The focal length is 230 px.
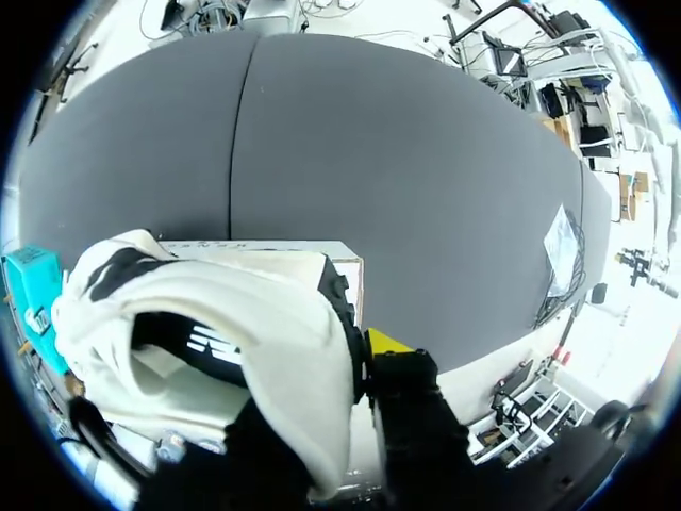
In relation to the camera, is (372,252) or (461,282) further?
(461,282)

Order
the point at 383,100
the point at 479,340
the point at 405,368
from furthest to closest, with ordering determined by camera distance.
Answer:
the point at 479,340 > the point at 383,100 > the point at 405,368

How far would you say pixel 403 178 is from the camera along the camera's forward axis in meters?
0.329

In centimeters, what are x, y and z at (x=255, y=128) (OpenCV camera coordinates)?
(-12.6, -17.4, 26.6)

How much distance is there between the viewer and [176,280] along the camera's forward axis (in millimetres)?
70

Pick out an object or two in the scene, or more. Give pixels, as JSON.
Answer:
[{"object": "shoe", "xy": [213, 341]}]

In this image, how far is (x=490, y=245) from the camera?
1.308 ft

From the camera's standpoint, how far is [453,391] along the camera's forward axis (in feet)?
5.598

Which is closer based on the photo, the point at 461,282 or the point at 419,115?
the point at 419,115

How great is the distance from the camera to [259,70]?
0.243 meters

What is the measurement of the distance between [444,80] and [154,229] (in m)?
0.572

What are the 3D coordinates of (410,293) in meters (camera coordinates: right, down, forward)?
(0.114, 0.074, 0.375)

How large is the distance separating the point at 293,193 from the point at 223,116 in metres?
0.165

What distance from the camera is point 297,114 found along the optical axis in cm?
27.5

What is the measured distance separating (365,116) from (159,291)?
335 millimetres

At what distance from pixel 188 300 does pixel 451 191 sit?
396 mm

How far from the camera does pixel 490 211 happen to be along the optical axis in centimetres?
38.2

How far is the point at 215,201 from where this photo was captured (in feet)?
0.904
